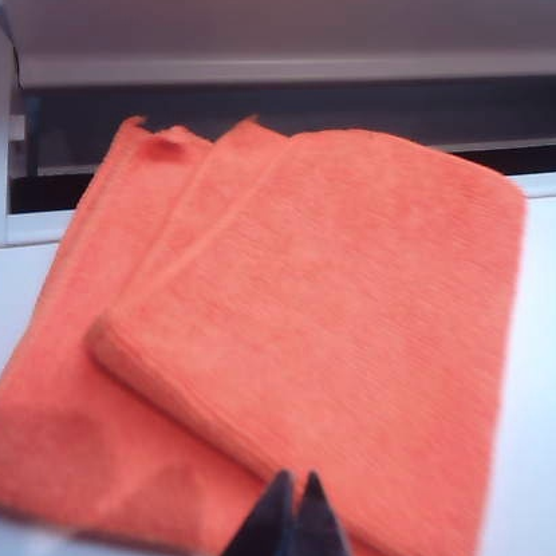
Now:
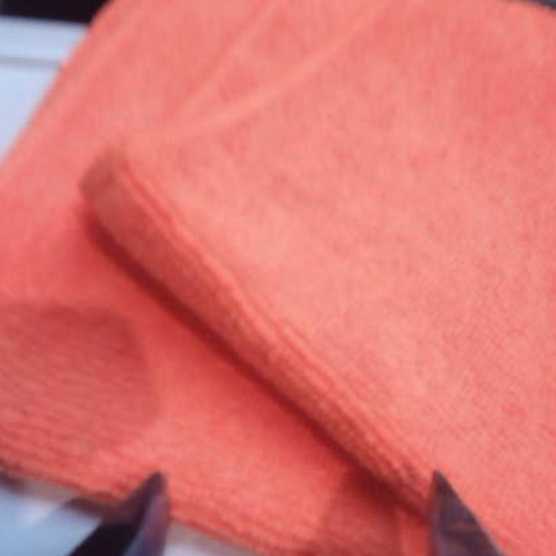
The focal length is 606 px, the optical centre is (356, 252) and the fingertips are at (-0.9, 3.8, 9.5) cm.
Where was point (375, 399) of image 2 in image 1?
[282, 448]
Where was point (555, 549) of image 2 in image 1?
[407, 529]
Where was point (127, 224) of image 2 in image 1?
[115, 361]
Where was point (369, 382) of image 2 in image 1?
[277, 437]
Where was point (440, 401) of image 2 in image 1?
[328, 441]
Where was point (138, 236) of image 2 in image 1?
[123, 367]
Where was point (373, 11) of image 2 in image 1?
[272, 164]
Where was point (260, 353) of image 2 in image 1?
[204, 429]
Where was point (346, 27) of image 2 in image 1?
[253, 181]
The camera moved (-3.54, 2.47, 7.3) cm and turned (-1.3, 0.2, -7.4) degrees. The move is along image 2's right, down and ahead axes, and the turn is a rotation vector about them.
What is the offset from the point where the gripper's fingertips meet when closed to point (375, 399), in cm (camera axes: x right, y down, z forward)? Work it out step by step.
Same point in image 1: (282, 448)
Lens distortion: small
With the camera's turn undone = (282, 448) rotated by (1.3, -0.2, 7.4) degrees = (257, 422)
Disparity in x = 257 − 375 = -118 px
Pixels from centre = 257 − 356 = -99 px
Depth = (focal length × move right − pixels from centre × move ahead) / disparity = (606 × (-3.54) − (-99) × 7.3) / (-118) = (-2145.24 − (-722.7)) / (-118) = -1422.54 / (-118) = 12.1 cm
Right of the camera = (x − centre x) × depth / focal length = (375 − 356) × 12.1 / 606 = 0.4 cm
Down from the camera = (y − centre y) × depth / focal length = (399 − 252) × 12.1 / 606 = 2.9 cm
Offset = (right, down, depth) − fingertips = (0.4, 2.9, 12.1) − (-0.9, 3.8, 9.5) = (1.3, -0.9, 2.6) cm
If I closed now, would that point be between the fingertips? no
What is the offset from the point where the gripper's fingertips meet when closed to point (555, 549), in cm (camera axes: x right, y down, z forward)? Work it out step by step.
Same point in image 1: (407, 529)
Lens distortion: small
With the camera's turn undone = (407, 529) rotated by (1.3, -0.2, 7.4) degrees = (370, 517)
Disparity in x = 370 − 555 = -185 px
Pixels from centre = 370 − 356 = 14 px
Depth = (focal length × move right − pixels from centre × move ahead) / disparity = (606 × (-3.54) − 14 × 7.3) / (-185) = (-2145.24 − 102.2) / (-185) = -2247.44 / (-185) = 12.1 cm
Right of the camera = (x − centre x) × depth / focal length = (555 − 356) × 12.1 / 606 = 4.0 cm
Down from the camera = (y − centre y) × depth / focal length = (549 − 252) × 12.1 / 606 = 5.9 cm
Offset = (right, down, depth) − fingertips = (4.0, 5.9, 12.1) − (-0.9, 3.8, 9.5) = (4.9, 2.1, 2.6) cm
If I closed now, would that point be between the fingertips? no
